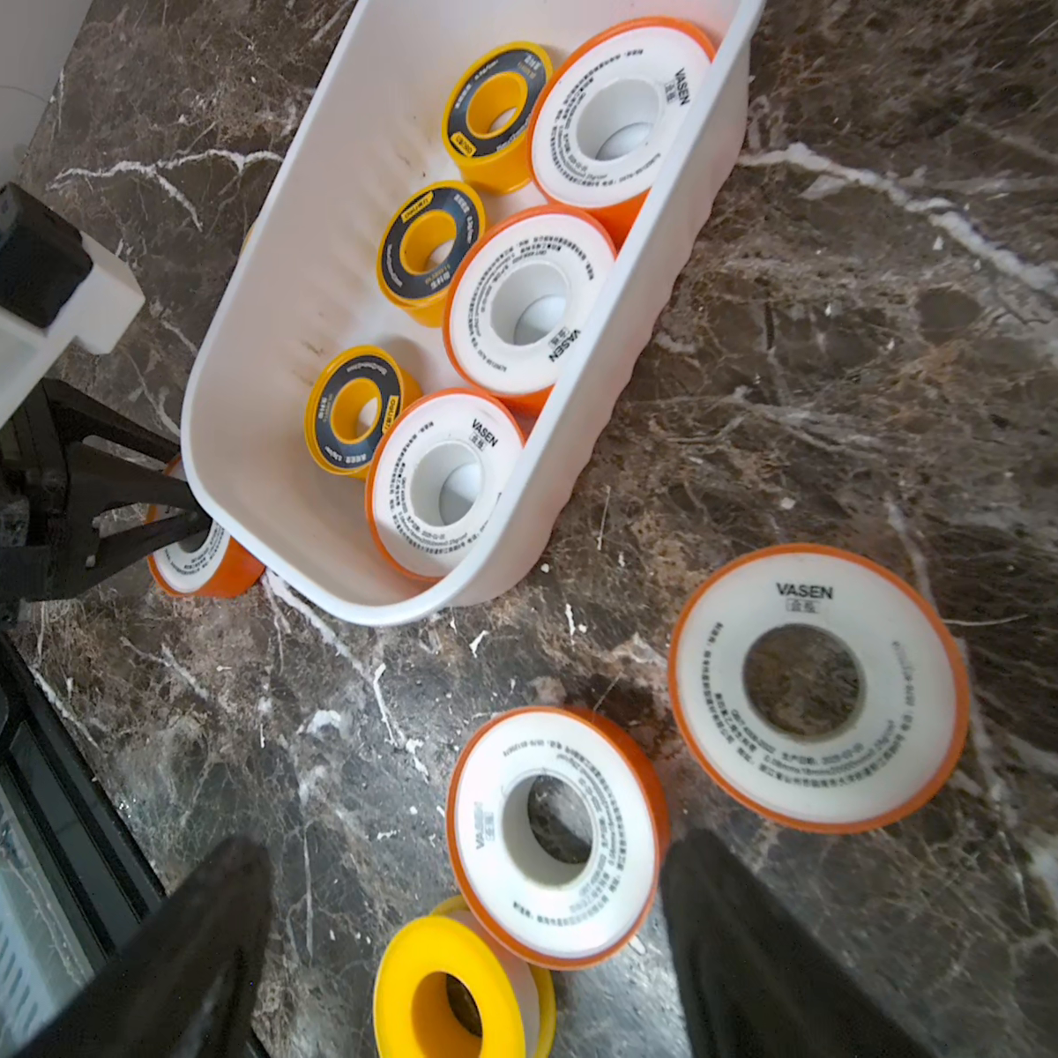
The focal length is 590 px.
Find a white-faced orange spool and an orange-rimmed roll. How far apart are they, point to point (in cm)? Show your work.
White-faced orange spool: at (206, 567), depth ≈ 29.1 cm
Orange-rimmed roll: at (565, 912), depth ≈ 18.4 cm
Offset in the image plane ≈ 18.3 cm
Depth offset = 29.1 - 18.4 = 10.7 cm
Straight-line distance = sqrt(offset in the image plane^2 + depth offset^2) = sqrt(18.3^2 + 10.7^2) = 21.2 cm
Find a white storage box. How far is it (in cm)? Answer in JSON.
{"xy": [306, 306], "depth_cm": 27.2}
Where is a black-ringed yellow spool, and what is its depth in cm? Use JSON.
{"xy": [435, 229], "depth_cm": 26.6}
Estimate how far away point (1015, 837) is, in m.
0.16
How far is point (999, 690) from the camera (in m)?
0.16
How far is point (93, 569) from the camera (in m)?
0.27
